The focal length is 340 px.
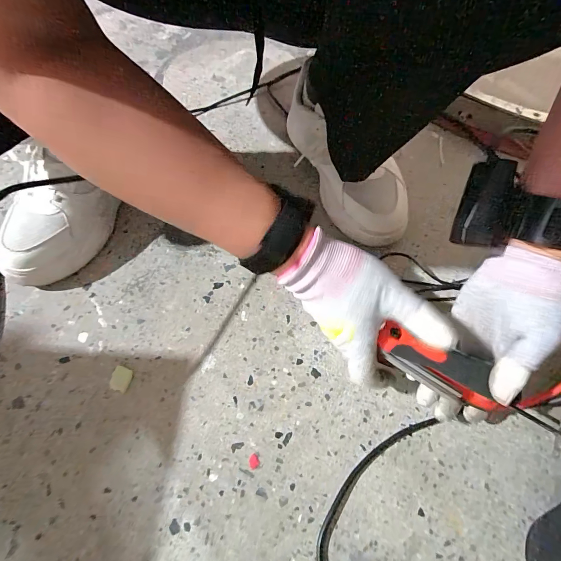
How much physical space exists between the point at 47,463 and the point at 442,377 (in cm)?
35.9

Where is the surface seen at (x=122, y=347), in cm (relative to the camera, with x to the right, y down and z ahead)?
(-16.5, 7.0, 35.1)

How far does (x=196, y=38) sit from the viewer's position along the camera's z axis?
650mm

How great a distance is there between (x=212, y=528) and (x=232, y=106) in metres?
0.568

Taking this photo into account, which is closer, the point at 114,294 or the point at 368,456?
the point at 368,456

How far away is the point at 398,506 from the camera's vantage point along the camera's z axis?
291mm

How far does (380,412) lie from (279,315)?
0.466 feet

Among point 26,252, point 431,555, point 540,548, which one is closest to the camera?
point 540,548

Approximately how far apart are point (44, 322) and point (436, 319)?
0.385 metres

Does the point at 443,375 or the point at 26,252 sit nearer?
the point at 443,375

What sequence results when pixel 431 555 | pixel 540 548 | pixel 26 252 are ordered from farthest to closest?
pixel 26 252, pixel 431 555, pixel 540 548

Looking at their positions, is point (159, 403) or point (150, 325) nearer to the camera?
point (159, 403)

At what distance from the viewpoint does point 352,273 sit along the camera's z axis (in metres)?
0.250

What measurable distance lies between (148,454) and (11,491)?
0.113 meters

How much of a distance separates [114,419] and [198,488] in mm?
102

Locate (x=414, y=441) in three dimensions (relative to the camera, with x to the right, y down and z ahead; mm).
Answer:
(127, 152, 318)

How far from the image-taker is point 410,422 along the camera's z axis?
0.326 metres

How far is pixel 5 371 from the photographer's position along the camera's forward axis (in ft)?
1.090

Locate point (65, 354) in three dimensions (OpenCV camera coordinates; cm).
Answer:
(-22.0, 7.6, 34.4)

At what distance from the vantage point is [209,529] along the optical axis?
0.280 meters

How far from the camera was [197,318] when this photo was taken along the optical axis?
0.370m

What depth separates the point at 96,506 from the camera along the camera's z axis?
28.6 centimetres

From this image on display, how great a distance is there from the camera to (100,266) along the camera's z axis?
39.8 centimetres
